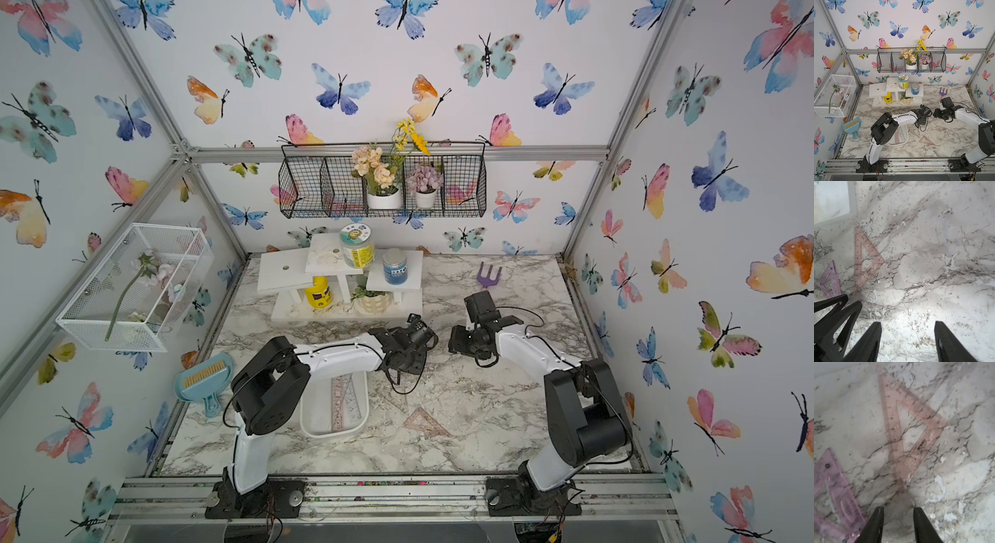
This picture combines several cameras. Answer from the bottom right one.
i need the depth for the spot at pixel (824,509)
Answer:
3.6 inches
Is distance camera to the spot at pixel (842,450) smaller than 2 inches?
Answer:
no
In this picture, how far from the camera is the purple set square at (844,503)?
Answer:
3.7 inches
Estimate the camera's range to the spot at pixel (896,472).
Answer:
3.9 inches
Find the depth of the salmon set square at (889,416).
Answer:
3.9 inches
